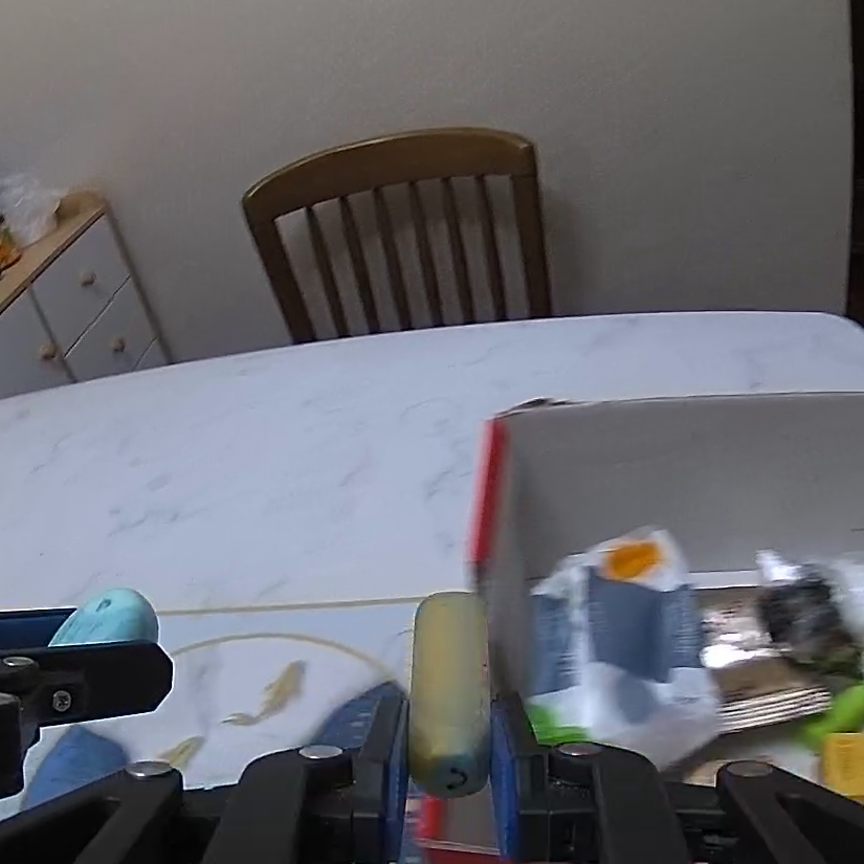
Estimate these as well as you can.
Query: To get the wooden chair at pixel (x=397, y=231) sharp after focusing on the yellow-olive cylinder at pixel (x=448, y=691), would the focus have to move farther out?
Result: Yes
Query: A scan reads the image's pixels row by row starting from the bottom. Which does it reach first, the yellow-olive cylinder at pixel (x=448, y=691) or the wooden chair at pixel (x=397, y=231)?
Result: The yellow-olive cylinder
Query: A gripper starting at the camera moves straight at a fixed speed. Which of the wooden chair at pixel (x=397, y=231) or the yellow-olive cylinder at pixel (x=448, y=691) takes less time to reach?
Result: The yellow-olive cylinder
